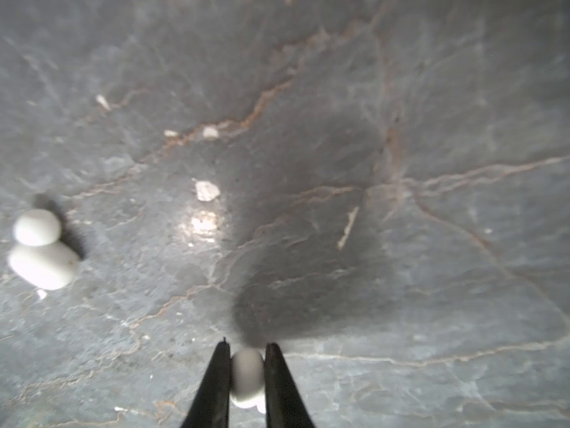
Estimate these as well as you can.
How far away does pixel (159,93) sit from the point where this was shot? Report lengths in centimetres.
About 6 cm.
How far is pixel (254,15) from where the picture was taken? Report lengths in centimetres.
About 6 cm.
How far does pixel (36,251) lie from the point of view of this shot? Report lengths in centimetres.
About 7 cm.
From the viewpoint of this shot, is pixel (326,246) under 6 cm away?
No.
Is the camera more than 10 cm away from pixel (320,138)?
No.
